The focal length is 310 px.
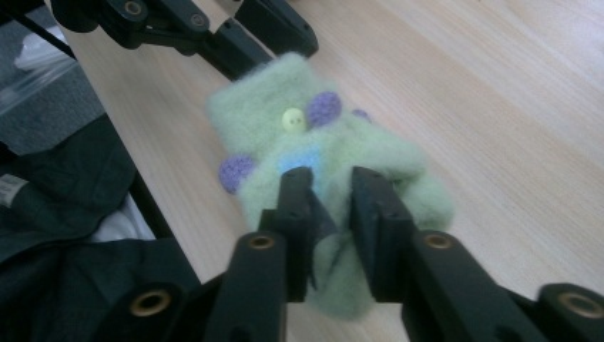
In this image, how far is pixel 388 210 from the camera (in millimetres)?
75

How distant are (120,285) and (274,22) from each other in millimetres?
222

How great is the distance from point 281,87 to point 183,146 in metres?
0.101

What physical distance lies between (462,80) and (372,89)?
0.167ft

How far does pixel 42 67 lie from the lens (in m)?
1.114

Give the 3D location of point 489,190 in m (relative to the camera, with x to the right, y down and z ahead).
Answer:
(0.094, 0.010, 0.153)

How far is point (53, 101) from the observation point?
105.2 centimetres

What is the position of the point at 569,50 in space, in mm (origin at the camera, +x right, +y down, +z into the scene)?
(153, -69, 176)

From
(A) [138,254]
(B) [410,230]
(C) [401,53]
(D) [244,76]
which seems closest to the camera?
(B) [410,230]

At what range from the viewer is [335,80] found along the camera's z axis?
0.189 metres

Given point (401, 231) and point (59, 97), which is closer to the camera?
point (401, 231)

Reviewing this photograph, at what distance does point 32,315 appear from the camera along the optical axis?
0.728 feet

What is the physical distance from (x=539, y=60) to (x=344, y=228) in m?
0.170

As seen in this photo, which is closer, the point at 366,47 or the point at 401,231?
the point at 401,231

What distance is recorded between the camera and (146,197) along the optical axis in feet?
0.946

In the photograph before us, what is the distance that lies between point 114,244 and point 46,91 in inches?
45.15

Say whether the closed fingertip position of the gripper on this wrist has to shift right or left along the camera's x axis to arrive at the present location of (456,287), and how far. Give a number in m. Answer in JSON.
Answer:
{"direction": "right", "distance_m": 0.019}

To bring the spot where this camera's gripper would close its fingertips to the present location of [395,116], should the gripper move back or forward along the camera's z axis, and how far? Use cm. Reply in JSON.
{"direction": "forward", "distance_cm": 6.3}

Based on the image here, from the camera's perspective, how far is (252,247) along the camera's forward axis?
0.214ft

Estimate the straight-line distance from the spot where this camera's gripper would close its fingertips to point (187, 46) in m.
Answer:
0.087

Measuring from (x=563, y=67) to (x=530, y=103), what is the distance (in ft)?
0.102

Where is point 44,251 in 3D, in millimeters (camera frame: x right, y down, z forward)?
(-191, 60, 229)

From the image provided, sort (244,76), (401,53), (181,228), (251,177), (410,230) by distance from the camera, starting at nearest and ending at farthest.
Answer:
(410,230) < (251,177) < (244,76) < (181,228) < (401,53)

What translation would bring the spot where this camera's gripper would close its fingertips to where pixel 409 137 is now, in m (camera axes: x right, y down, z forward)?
(0.050, -0.025, 0.057)

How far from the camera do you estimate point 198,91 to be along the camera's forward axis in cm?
20.0

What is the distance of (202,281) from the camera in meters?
0.156

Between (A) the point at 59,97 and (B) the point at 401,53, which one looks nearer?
(B) the point at 401,53
